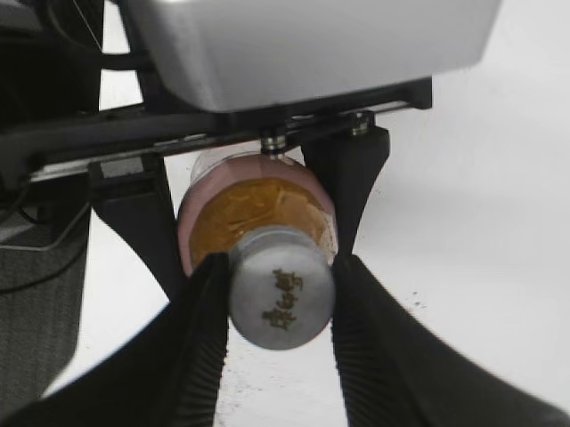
Tell me the horizontal and vertical moves to align the end effector with the bottle at (254, 206). Left 9 mm / up 11 mm
how far is the bottle at (254, 206) in front of gripper along the direction its pointing Approx. 29 mm
Distance of the white-grey cap at (281, 291) from the lens? Approx. 110 mm
